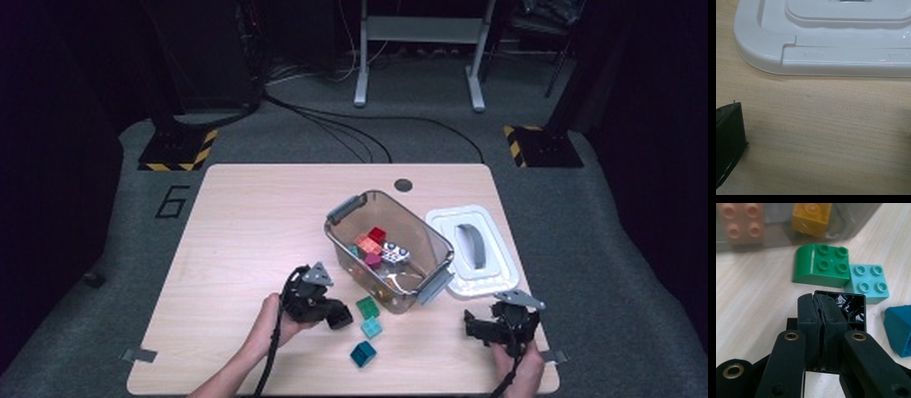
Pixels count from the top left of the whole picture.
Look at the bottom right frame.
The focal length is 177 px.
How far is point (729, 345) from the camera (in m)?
0.137
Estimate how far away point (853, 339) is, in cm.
7.4
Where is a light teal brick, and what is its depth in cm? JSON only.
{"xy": [866, 283], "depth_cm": 14.7}
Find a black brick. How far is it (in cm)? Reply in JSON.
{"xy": [852, 303], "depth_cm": 12.2}
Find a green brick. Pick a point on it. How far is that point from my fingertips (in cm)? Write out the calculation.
Where the fingertips would meet: at (814, 312), depth ≈ 11.4 cm
Green brick: at (822, 264), depth ≈ 15.1 cm
Ahead = object depth - fingertip depth = 15.1 - 11.4 = 3.7 cm
Right of the fingertips ≈ 1.0 cm
Down from the fingertips ≈ -3.9 cm
Straight-line distance = √(ahead² + right² + down²) = √(3.7² + 1.0² + (-3.9)²) = 5.5 cm
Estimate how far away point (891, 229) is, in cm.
20.6
